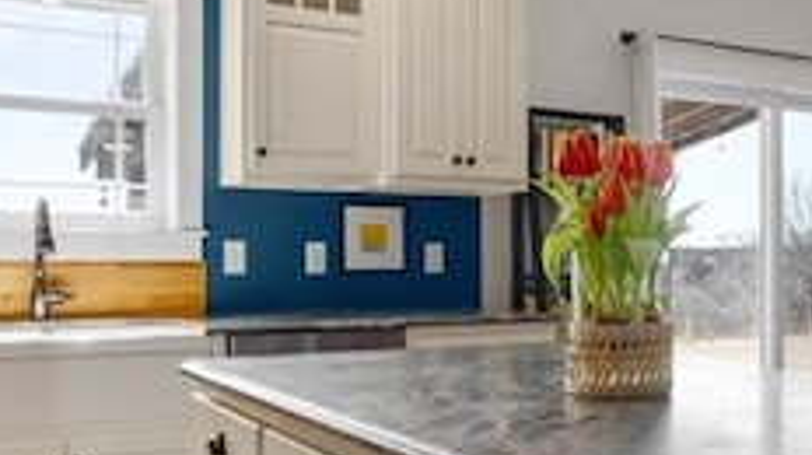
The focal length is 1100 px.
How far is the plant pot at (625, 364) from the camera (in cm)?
163.5
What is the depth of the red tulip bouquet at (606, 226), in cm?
157.2
